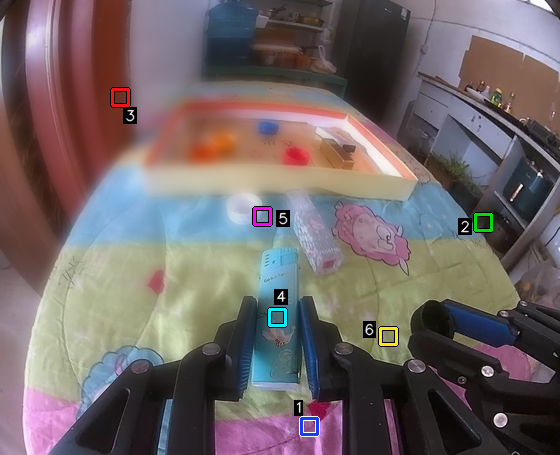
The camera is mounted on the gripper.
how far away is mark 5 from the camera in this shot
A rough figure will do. 8in
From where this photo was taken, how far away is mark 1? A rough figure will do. 4in
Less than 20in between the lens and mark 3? Yes
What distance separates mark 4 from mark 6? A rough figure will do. 3in
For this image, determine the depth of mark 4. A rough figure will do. 5in
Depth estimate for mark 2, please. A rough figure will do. 40in
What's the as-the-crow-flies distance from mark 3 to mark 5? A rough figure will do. 11in
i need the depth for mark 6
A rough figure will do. 6in
